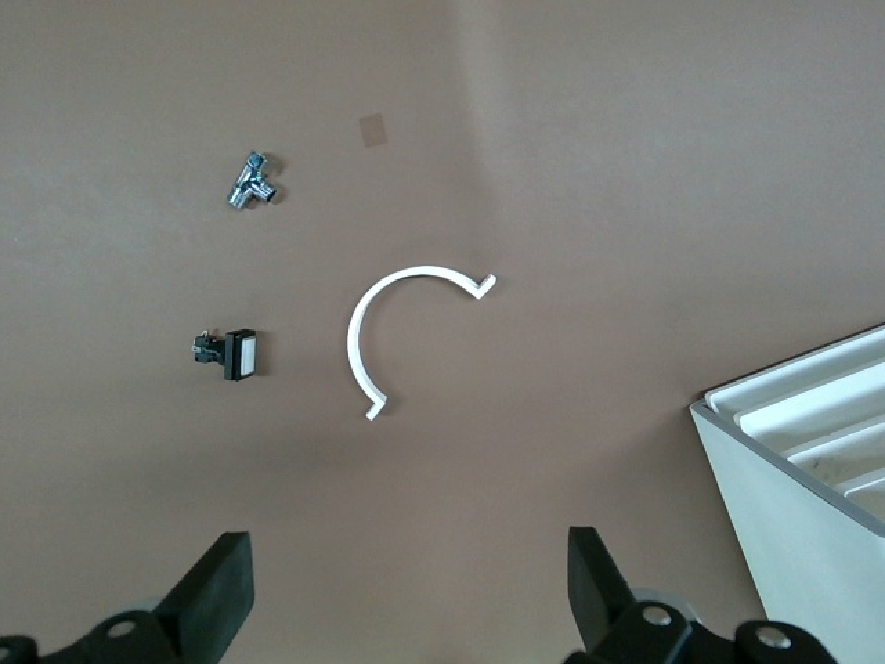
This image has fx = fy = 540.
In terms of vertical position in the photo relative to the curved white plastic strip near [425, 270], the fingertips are further down.
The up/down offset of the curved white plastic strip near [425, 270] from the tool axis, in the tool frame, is 9.7 cm up.
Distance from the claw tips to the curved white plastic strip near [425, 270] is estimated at 41.5 cm.
